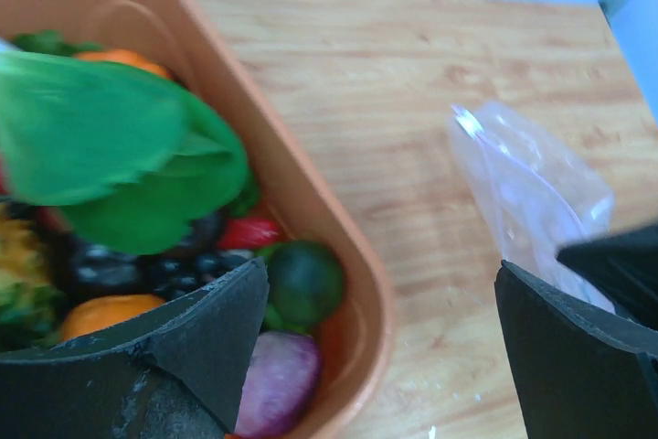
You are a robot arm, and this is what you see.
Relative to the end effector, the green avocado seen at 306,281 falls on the left.
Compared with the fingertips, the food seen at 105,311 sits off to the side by 174 mm left.
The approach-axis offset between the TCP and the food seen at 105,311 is 30 mm.
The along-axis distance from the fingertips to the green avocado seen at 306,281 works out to 50 mm.
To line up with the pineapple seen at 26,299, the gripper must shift left.
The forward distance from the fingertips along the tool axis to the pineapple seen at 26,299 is 25 mm.
